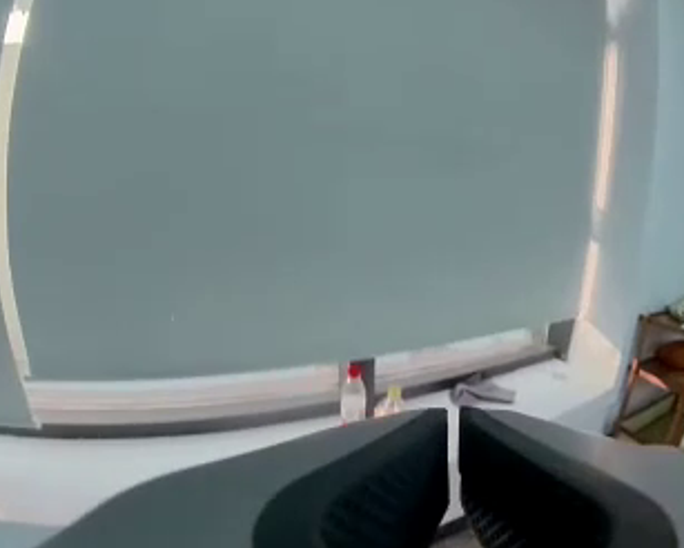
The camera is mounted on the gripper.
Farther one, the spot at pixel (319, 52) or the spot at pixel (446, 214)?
The spot at pixel (446, 214)

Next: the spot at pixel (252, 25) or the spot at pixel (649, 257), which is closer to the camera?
The spot at pixel (252, 25)

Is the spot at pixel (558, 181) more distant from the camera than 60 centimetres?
Yes

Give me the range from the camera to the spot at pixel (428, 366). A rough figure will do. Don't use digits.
One hundred thirty centimetres

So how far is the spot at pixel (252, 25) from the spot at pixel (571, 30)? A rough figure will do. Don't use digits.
One hundred eleven centimetres

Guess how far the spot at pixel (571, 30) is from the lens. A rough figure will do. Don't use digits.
Eighty-six centimetres

